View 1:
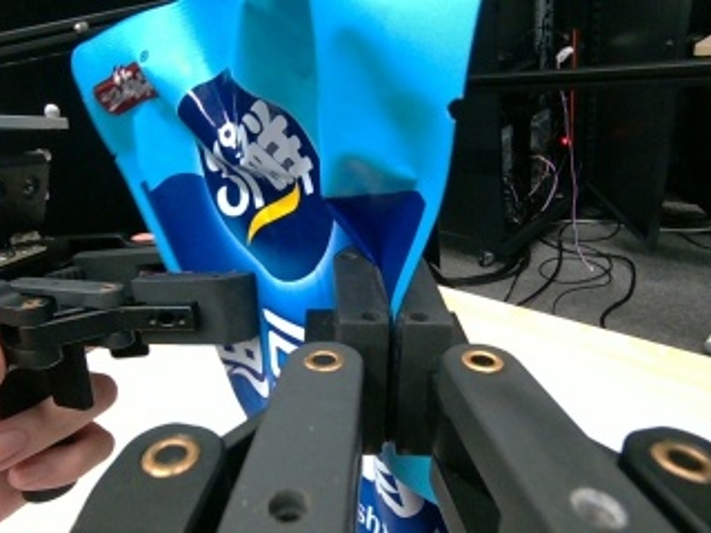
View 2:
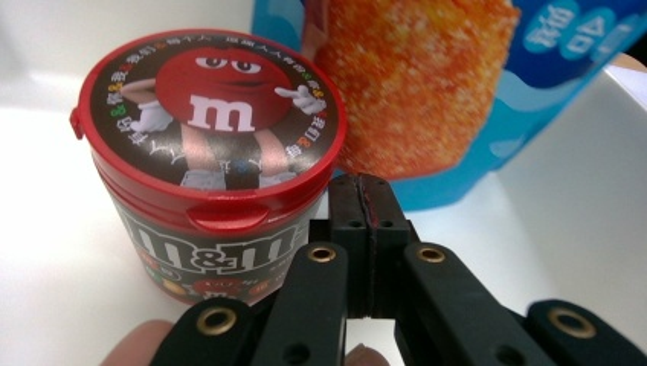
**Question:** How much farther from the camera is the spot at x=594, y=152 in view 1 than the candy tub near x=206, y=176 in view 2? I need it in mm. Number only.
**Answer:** 1683

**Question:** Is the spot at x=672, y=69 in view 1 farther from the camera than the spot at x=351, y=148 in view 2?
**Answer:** yes

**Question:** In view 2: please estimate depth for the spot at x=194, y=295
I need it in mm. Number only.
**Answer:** 92

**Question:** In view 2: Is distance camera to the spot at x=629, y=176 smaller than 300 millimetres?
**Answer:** yes

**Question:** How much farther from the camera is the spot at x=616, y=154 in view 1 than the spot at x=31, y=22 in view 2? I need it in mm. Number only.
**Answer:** 1458

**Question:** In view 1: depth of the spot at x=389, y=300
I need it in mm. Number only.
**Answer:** 91

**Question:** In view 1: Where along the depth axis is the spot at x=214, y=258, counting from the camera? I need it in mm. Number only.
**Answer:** 153

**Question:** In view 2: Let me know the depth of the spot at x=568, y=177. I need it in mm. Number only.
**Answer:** 166

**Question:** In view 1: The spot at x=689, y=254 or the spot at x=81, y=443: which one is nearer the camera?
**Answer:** spot at x=81, y=443

